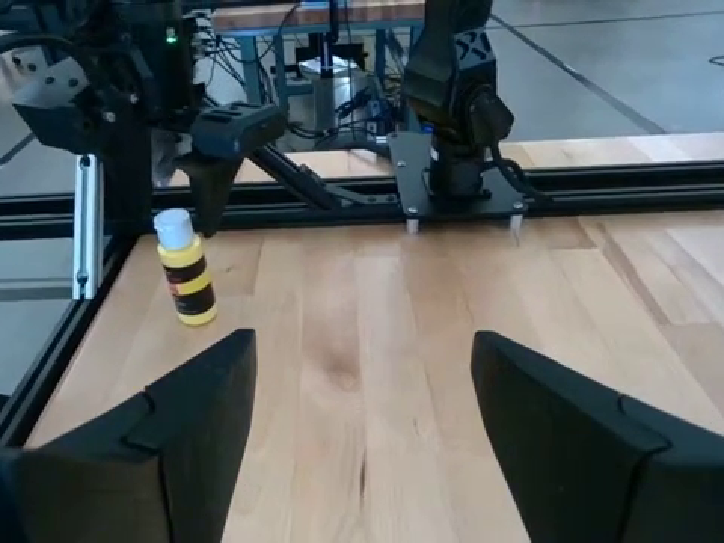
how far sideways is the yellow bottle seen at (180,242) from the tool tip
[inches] left: 4.7 in
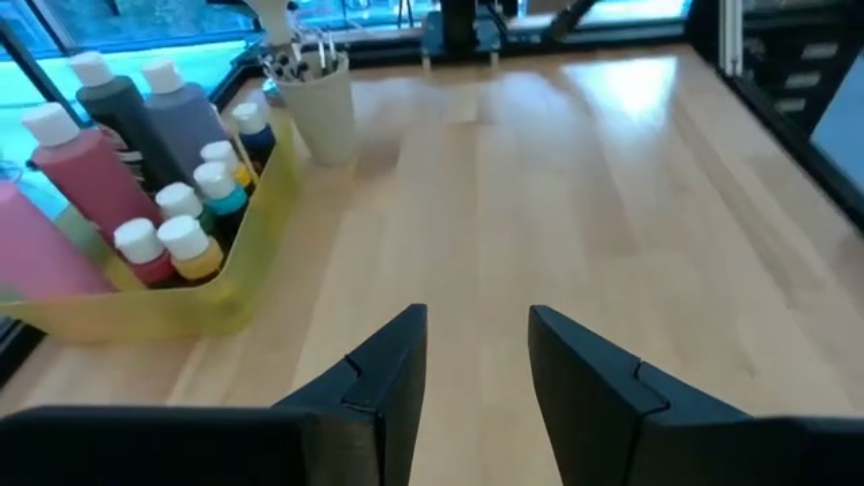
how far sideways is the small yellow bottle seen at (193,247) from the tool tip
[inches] left: 7.3 in
